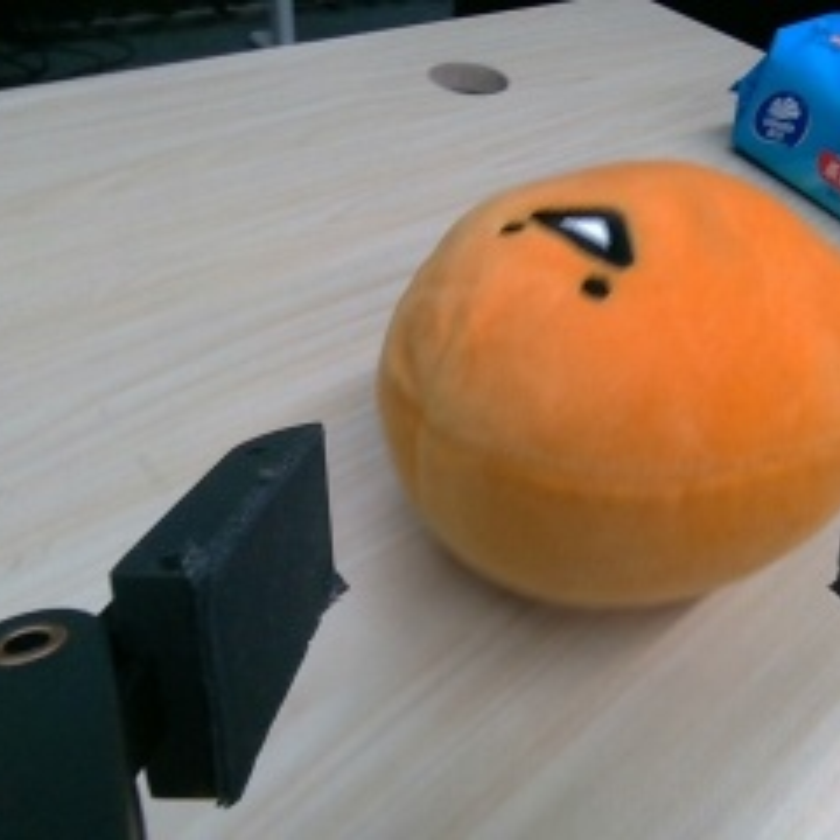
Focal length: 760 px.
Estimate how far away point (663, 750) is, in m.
0.19
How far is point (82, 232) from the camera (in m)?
0.31
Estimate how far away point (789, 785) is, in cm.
19.2
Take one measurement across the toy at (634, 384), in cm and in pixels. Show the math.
Real span ≈ 11.2 cm
Endpoints: (519, 592), (747, 182)
Span in the image = sqrt((747 - 519)^2 + (592 - 182)^2) = 469 px
